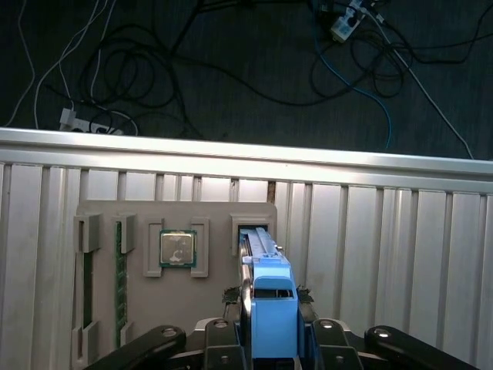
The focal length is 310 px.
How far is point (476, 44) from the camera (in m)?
1.185
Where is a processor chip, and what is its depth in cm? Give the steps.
Location: (177, 243)
Endpoints: (178, 230), (178, 266)
Size in pixels = 266 - 230 = 36 px
Physical size: about 3.5 cm
Distance from the camera = focal length * physical size / size in pixels = 310 * 3.5 / 36 = 30.1 cm
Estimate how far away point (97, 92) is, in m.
1.142
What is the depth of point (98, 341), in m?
0.308
